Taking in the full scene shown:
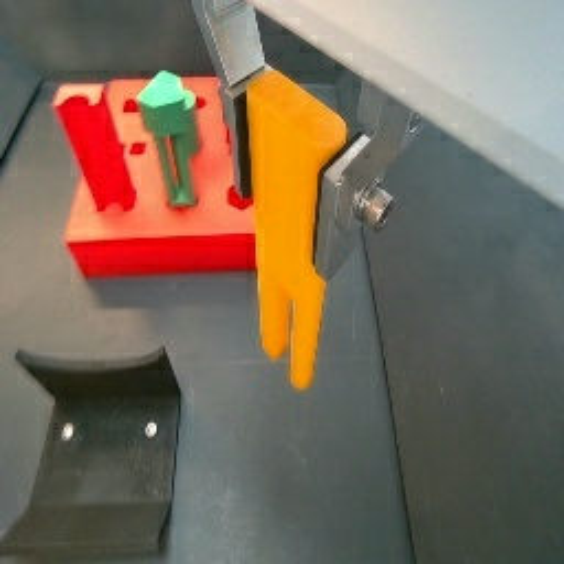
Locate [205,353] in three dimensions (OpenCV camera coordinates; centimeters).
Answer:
(-7.3, 5.7, 36.4)

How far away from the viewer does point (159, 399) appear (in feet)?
1.091

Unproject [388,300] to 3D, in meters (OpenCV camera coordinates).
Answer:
(0.124, 0.015, 0.375)

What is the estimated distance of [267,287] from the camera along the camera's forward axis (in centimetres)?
18.3

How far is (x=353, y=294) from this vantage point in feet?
1.321

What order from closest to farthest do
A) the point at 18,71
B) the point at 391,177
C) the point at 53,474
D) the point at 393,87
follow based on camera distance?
the point at 393,87 < the point at 53,474 < the point at 391,177 < the point at 18,71

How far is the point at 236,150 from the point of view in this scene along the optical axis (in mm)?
135

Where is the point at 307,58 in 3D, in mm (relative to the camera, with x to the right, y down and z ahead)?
(53, -278, 565)

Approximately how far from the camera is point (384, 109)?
0.097m

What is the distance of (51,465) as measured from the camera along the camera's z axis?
0.995 feet

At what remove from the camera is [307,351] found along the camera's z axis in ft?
0.634

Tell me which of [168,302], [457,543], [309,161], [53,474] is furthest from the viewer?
[168,302]

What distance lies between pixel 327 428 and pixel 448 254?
0.175m

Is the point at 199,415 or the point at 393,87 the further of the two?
the point at 199,415

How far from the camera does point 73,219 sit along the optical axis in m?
0.373

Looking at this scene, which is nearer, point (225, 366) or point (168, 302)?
point (225, 366)

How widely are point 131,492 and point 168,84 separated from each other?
275 millimetres

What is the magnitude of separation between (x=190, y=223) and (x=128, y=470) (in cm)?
19.2

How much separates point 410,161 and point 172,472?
1.184 ft

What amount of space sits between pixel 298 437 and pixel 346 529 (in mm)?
72

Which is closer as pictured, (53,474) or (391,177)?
(53,474)

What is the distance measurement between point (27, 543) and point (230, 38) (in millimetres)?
301

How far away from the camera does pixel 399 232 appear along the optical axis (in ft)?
1.285
